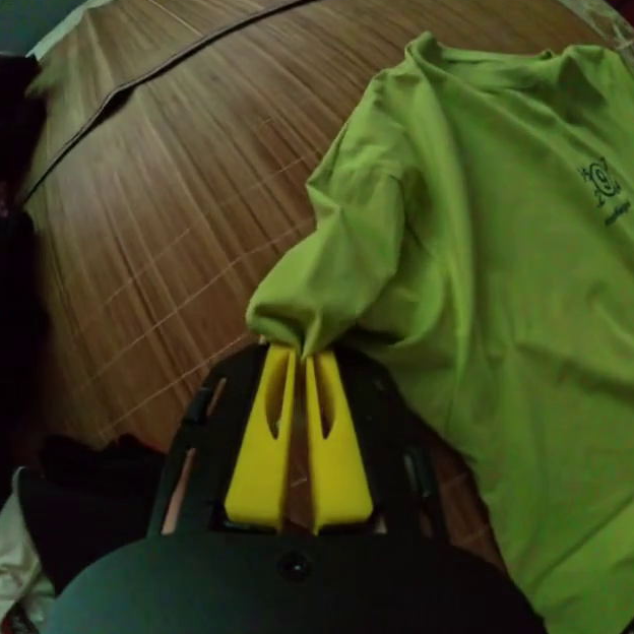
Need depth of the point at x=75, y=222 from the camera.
322 mm
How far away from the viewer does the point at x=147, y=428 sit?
287 mm
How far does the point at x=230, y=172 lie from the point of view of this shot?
305 mm
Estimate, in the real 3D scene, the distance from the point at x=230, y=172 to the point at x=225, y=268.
120 mm
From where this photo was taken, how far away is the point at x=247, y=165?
303 mm
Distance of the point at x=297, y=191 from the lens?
297 mm
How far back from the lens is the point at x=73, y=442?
280 mm
